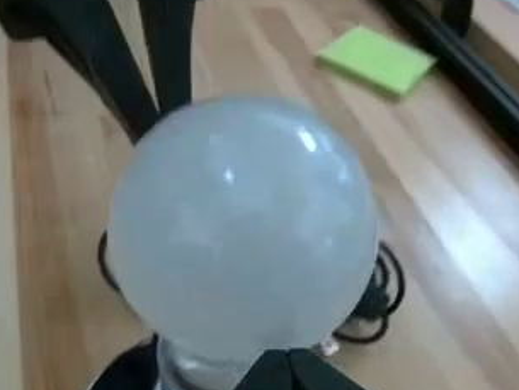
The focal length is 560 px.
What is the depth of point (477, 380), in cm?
26.2
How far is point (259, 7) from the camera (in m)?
0.480
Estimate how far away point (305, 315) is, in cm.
13.5
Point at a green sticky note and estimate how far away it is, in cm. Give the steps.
Location: (365, 53)
Endpoints: (334, 41), (418, 77)
Apparent size = √((418 − 334)² + (77 − 41)²) = 91 px
Real size ≈ 7.4 cm
Distance = focal length × real size ÷ apparent size = 560 × 7.4 ÷ 91 = 45.5 cm
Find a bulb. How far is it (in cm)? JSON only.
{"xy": [244, 230], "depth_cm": 12.5}
